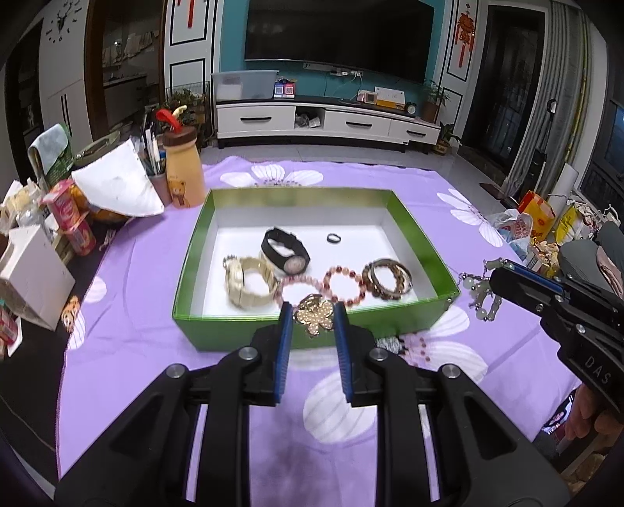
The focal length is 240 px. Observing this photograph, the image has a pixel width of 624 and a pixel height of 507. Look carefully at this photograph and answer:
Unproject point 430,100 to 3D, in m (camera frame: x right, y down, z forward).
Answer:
(1.205, -1.493, 1.885)

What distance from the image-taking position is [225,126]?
5.139ft

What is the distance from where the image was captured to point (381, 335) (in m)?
0.240

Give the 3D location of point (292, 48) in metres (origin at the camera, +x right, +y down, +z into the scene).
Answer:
(-0.157, -1.593, 1.434)

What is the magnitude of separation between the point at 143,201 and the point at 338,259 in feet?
1.108

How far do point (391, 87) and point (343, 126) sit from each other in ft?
2.421

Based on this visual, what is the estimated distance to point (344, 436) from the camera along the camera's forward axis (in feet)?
0.551

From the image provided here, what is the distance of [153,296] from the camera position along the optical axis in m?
0.251

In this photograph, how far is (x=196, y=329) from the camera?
0.588 feet

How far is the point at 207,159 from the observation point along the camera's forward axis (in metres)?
1.555

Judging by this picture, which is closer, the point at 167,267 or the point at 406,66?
the point at 167,267

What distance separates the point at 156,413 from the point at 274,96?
1.960 meters

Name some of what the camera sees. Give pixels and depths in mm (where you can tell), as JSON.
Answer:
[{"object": "gold brooch", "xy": [315, 315], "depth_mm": 118}, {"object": "pale bead necklace", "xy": [482, 291]}]

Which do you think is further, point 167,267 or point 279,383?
point 167,267

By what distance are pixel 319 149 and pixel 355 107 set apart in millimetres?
467

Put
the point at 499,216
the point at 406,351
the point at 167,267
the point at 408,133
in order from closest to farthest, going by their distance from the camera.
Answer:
the point at 406,351 < the point at 167,267 < the point at 499,216 < the point at 408,133

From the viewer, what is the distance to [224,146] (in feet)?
5.627

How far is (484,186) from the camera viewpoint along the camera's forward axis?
1.819 meters
